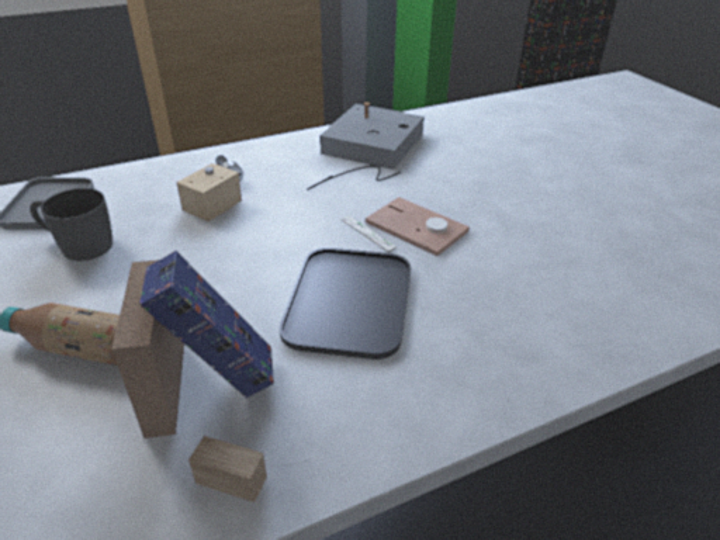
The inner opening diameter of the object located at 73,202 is 7.9cm.
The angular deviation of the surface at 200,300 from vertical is 29 deg.
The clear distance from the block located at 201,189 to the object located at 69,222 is 10.8cm.
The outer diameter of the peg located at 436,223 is 3.1cm.
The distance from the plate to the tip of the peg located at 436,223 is 0.8cm.
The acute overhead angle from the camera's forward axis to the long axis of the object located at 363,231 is 40 deg.
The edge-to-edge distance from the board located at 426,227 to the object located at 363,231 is 0.8cm.
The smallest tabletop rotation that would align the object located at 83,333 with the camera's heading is 77 deg.
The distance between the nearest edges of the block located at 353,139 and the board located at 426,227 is 10.7cm.
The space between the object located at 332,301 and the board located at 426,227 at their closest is 4.3cm.
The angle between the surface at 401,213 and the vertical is 89 deg.
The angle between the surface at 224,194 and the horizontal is 90 deg.
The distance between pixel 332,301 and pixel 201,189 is 28.6cm.
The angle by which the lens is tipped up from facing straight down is 52 deg.
